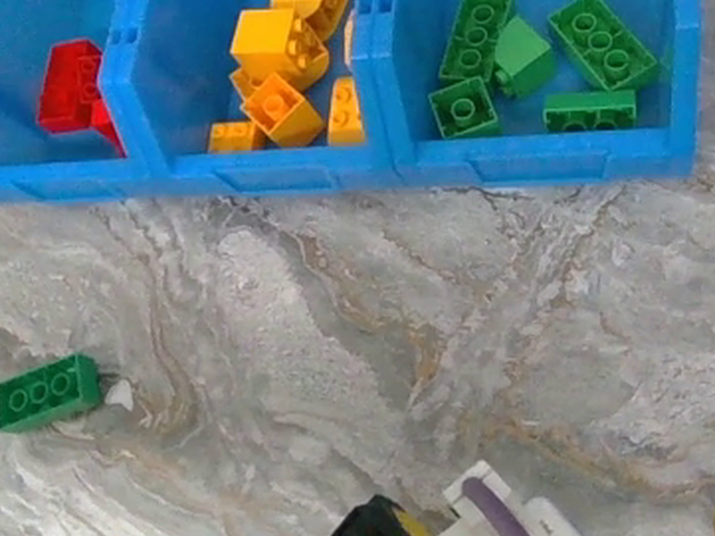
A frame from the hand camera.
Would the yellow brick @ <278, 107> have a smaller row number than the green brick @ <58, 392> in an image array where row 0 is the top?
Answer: yes
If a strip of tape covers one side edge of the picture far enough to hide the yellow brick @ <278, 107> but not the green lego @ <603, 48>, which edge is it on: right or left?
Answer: left
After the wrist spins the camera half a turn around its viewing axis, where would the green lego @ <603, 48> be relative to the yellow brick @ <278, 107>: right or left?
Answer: left
